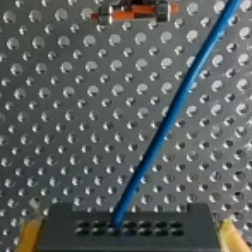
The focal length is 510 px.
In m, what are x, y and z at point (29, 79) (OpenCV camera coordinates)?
(-0.078, -0.037, 0.421)

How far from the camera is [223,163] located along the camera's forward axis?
1.440 feet

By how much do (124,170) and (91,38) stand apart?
11.5 cm

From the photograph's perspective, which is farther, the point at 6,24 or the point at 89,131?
the point at 89,131

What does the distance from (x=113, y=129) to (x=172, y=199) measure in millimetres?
84

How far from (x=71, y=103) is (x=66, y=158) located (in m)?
0.05

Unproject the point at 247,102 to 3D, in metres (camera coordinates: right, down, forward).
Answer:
(0.098, -0.019, 0.420)

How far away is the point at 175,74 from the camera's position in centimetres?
41.5

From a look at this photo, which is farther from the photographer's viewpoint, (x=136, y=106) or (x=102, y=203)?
(x=102, y=203)

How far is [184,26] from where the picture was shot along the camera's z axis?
0.40 meters

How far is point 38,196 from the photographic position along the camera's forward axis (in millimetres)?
454

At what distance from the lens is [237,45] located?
405 mm

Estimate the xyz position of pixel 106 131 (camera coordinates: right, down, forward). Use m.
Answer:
(-0.016, 0.004, 0.432)

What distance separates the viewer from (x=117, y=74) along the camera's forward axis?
16.36 inches

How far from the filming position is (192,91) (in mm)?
419

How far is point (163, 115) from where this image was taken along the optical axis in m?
0.42

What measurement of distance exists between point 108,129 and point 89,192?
0.06 meters

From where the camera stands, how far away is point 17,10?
40.1 cm

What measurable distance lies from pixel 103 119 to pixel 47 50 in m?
0.07

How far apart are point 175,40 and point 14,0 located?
0.13m

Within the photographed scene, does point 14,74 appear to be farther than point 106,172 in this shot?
No
